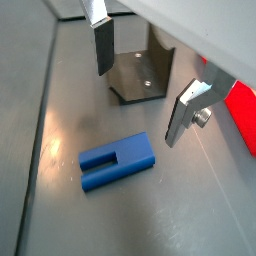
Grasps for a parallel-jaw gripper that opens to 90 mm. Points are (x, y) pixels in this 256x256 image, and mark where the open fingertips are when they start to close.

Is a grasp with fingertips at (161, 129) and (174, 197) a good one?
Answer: No

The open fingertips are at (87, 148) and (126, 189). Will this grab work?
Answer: Yes

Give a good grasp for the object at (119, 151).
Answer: [[111, 140], [123, 188]]

